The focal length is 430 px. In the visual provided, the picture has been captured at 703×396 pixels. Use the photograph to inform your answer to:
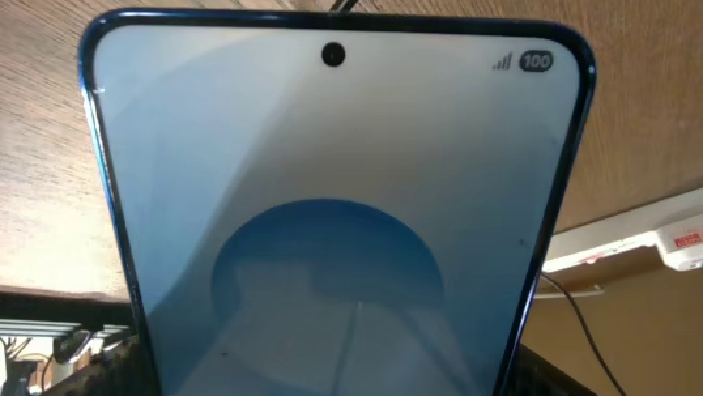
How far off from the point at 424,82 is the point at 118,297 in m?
0.398

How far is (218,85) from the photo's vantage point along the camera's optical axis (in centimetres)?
6.2

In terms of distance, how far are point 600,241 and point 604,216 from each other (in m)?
0.025

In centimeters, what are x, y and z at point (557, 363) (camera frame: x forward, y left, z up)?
(74.2, -36.0, -29.1)

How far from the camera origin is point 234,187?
0.068 meters

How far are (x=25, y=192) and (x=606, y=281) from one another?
80.7cm

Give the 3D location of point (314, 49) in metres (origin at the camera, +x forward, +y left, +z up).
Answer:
(0.060, 0.005, 0.021)

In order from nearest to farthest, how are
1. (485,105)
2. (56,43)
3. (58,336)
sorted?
(485,105) → (56,43) → (58,336)

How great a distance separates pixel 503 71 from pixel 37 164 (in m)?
0.214

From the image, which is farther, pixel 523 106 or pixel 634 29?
pixel 634 29

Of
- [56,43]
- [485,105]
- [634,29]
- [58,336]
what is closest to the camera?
[485,105]

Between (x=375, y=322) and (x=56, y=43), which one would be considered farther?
(x=56, y=43)

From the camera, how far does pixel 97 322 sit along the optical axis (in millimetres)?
378

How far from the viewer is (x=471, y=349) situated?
81mm

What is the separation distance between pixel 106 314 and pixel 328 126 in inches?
16.02

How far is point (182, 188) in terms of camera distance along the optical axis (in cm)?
6.8

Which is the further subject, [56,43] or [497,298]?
[56,43]

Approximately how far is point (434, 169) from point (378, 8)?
0.107 metres

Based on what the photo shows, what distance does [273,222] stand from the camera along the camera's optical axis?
0.232 feet

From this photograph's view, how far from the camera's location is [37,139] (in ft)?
0.582

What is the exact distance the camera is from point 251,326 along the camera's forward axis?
79mm

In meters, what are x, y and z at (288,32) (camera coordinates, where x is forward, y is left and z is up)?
(0.059, 0.009, 0.023)

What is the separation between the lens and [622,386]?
2.236 ft
